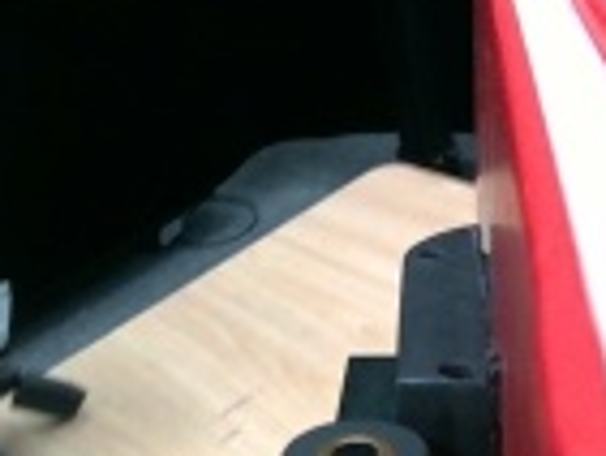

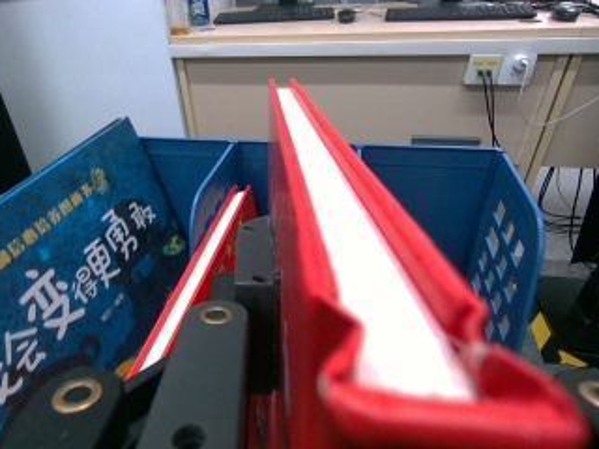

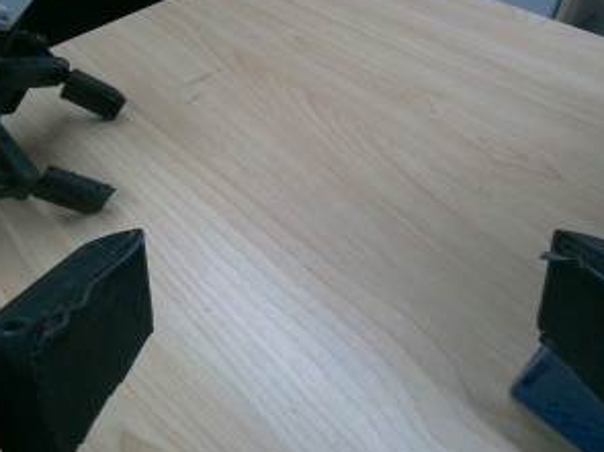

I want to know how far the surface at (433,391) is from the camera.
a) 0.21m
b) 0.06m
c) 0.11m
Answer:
a
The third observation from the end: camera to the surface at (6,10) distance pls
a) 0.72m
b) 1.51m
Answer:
b
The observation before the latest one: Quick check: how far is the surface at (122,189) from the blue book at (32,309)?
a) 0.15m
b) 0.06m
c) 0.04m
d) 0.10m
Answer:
d
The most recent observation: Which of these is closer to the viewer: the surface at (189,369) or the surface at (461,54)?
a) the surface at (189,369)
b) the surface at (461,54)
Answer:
a
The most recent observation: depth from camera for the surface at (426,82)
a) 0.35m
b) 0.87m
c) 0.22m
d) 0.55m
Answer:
a
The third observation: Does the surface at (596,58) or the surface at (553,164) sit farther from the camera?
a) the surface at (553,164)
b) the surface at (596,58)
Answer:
b
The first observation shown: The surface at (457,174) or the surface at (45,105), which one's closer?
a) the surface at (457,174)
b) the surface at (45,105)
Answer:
b
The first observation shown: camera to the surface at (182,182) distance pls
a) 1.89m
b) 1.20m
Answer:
a
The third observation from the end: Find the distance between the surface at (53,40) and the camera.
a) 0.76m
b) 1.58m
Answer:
b
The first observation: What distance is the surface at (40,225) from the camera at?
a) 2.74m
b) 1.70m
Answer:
b
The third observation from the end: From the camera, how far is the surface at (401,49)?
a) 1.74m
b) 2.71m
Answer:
a
